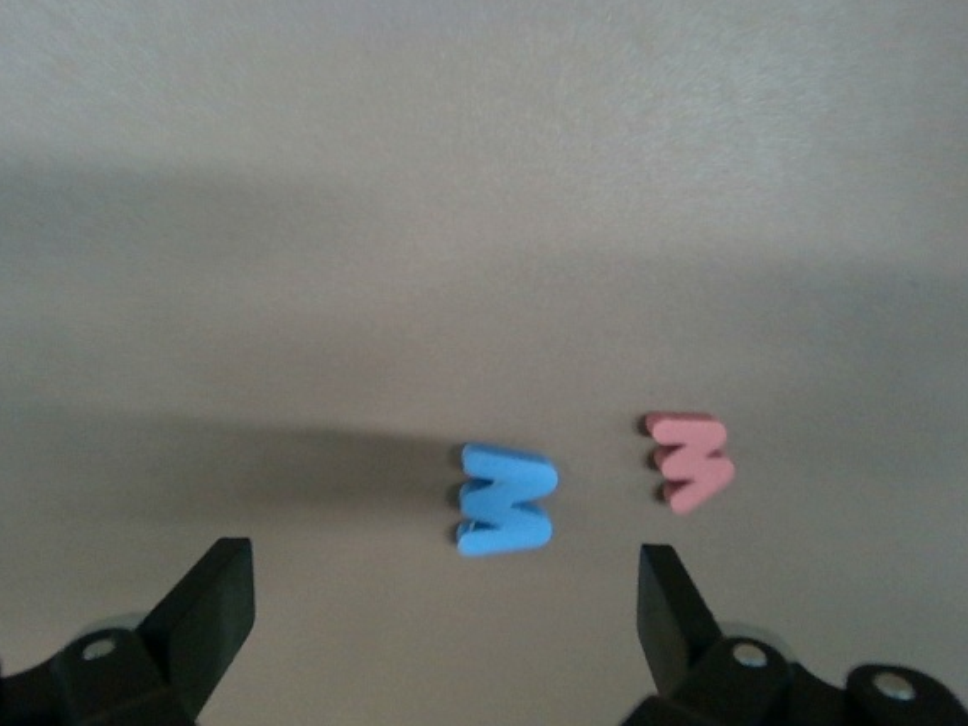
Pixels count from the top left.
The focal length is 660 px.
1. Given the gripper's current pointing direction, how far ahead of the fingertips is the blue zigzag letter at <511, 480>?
0.048 m
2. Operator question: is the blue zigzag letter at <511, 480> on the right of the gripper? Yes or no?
Yes
